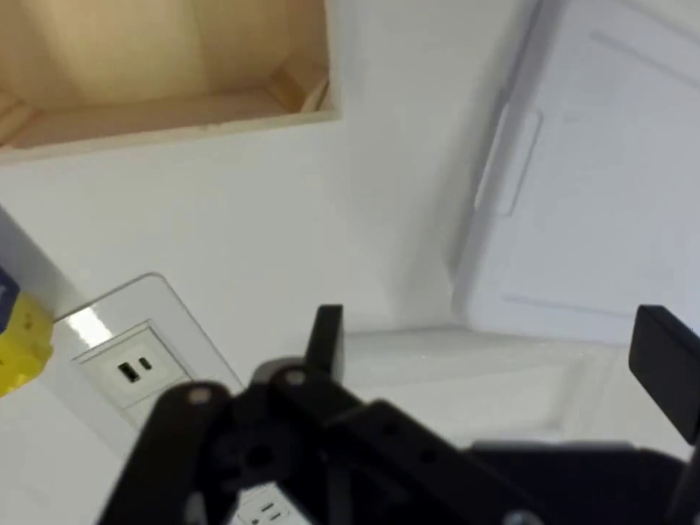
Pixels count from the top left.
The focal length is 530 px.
Input: What's the 3D distance the spot at 503,319 to the spot at 550,213? Answer in cm.
Output: 7 cm
Input: Is the spot at 393,434 further away from the camera than the spot at 670,63?
Output: No
Input: Report the depth value at the spot at 550,213. Answer in cm.
Output: 32 cm
Input: Would the spot at 331,207 be more than 40 cm from the camera in this shot?
Output: No
Input: In this picture, how far from the camera is the spot at 453,232? Answer in cm.
Output: 33 cm
Input: Work out which of the spot at 503,319 and the spot at 173,402 is closer to the camera.
Output: The spot at 173,402
